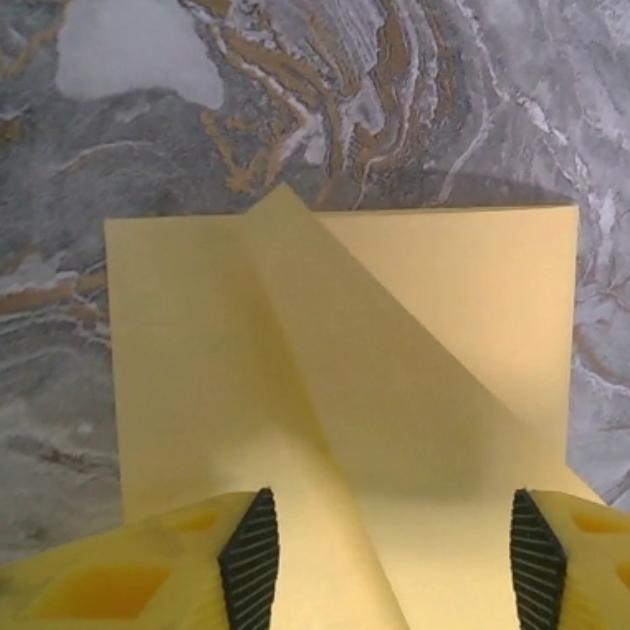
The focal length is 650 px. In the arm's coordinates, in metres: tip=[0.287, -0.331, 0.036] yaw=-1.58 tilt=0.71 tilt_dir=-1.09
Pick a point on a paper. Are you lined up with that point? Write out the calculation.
Paper: at (224, 362)
Spot straight below the gripper: (317, 476)
Error right in the picture ≈ -0.016 m
Error up in the picture ≈ 0.022 m
Picture right, in the arm's axes = (cos(yaw), sin(yaw)) = (cos(-1.58), sin(-1.58)) = (-0.009, -1.000)
Picture up, in the arm's axes = (-sin(yaw), cos(yaw)) = (1.000, -0.009)
Move = error right * picture right + error up * picture up = -0.016 * (-0.009, -1.000) + 0.022 * (1.000, -0.009) = (0.022, 0.016) m
Goal = tip + move = (0.287, -0.331) + (0.022, 0.016) = (0.309, -0.315) m
Distance to move = sqrt(0.022^2 + 0.016^2) = 0.027 m
Lined up (within 0.02 m)? 0.027 >= 0.02, so no
